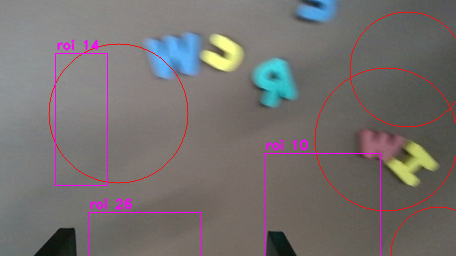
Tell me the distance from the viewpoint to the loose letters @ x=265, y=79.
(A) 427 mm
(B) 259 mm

(B) 259 mm

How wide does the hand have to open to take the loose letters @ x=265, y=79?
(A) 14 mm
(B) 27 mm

(B) 27 mm

